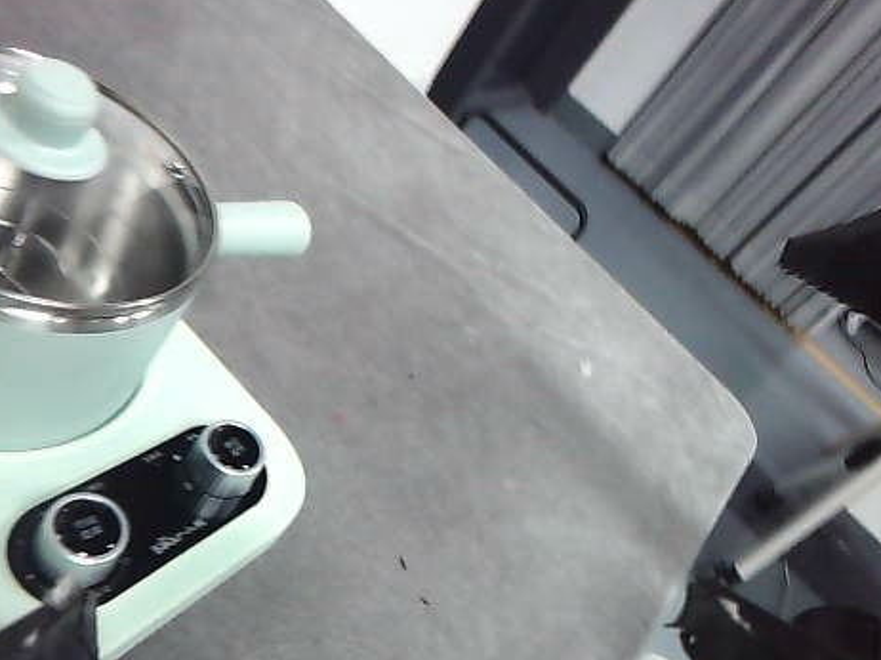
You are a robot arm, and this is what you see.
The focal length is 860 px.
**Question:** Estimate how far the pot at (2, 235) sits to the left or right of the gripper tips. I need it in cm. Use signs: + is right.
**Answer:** -15.8

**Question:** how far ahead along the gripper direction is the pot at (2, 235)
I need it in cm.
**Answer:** 24.7

